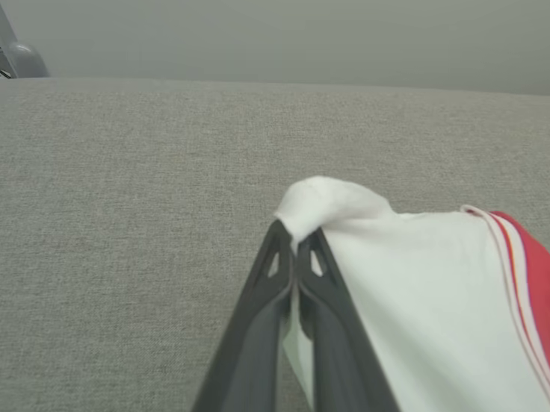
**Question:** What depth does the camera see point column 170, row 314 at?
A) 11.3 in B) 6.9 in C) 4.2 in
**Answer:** B) 6.9 in

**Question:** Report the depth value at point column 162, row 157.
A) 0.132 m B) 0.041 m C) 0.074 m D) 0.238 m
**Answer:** D) 0.238 m

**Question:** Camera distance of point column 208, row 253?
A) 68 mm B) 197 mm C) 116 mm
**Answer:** B) 197 mm

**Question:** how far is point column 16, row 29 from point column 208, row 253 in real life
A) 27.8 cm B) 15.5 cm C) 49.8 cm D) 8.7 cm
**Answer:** C) 49.8 cm

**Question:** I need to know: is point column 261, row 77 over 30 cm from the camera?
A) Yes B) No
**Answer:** A) Yes

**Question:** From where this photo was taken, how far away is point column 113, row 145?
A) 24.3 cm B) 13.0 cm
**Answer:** A) 24.3 cm

